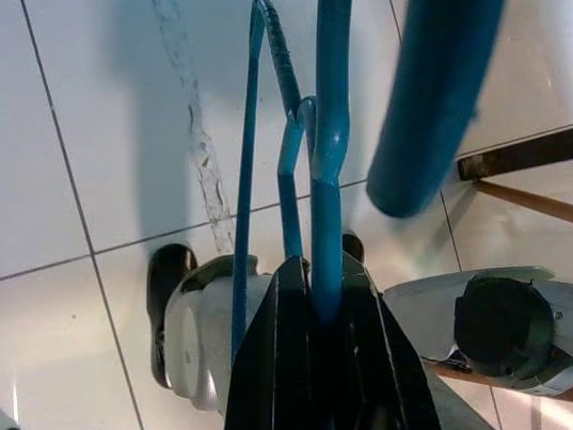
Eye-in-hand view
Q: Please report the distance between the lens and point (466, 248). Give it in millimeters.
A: about 796 millimeters
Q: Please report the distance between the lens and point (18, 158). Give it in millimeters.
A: about 567 millimeters
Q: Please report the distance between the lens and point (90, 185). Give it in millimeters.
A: about 592 millimeters
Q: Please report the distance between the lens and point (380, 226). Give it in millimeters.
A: about 738 millimeters
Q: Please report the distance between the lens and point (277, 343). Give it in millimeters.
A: about 71 millimeters
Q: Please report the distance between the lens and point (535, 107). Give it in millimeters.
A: about 860 millimeters
